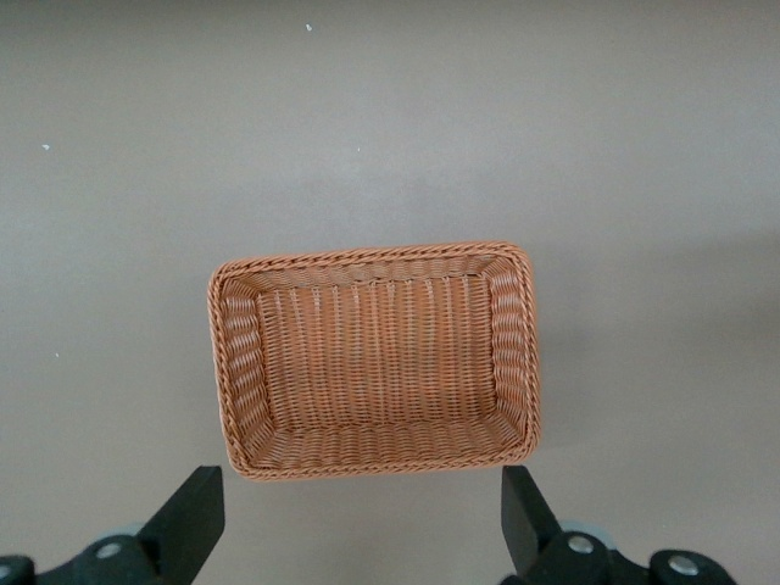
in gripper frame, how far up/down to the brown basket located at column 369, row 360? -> 0.05 meters down
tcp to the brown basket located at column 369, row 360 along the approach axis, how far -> 0.39 meters
